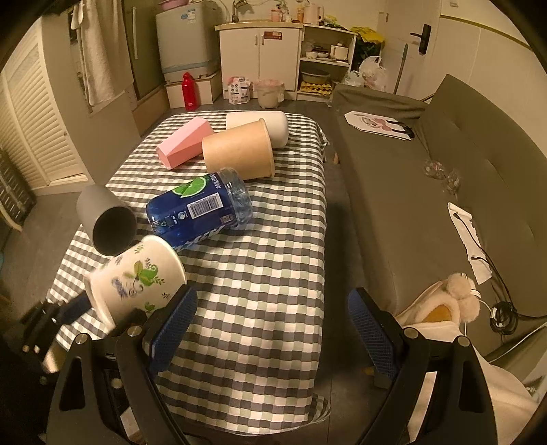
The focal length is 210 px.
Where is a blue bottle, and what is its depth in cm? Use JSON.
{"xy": [194, 211], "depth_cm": 20.0}
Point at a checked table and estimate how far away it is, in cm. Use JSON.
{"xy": [266, 273], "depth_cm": 22.2}
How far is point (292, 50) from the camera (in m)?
1.32
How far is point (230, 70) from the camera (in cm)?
148.9
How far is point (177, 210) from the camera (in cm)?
19.4
